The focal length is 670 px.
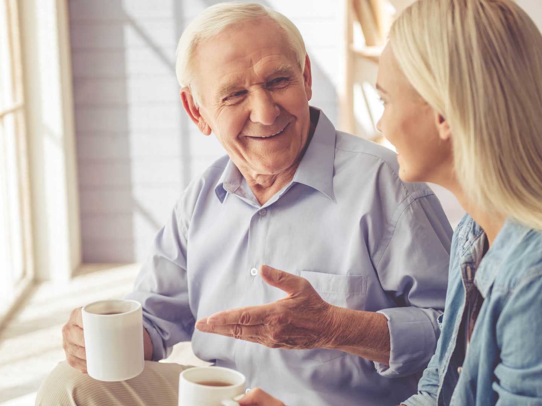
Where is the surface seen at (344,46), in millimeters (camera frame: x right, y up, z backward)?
(426, 908, -3852)

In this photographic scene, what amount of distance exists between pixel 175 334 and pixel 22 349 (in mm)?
1711

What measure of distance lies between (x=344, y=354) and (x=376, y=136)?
296 cm

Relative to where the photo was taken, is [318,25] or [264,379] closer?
[264,379]

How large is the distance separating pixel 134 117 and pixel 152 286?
2.78 meters

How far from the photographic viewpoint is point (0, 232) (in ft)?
11.5

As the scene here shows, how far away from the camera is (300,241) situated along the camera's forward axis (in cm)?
149

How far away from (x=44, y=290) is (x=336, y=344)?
297 centimetres

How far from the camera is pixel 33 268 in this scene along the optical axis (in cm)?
402

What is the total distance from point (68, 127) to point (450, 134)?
11.2 feet

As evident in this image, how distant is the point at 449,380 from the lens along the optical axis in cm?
115

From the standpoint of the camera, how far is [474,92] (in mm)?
945

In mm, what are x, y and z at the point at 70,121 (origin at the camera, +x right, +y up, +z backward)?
(-1237, 502, -4134)

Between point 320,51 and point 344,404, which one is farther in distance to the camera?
point 320,51

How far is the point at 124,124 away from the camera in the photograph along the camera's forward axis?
168 inches

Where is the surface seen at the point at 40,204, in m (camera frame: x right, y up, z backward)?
(-1.36, -0.01, -3.95)

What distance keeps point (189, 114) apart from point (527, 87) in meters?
0.95

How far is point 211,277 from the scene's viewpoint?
1596 millimetres

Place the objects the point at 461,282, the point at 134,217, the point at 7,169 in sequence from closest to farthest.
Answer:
the point at 461,282, the point at 7,169, the point at 134,217

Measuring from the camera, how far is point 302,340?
1227 mm

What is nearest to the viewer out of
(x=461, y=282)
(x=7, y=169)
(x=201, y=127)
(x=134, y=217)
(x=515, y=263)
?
(x=515, y=263)

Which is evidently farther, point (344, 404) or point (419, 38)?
point (344, 404)

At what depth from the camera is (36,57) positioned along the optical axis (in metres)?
3.80
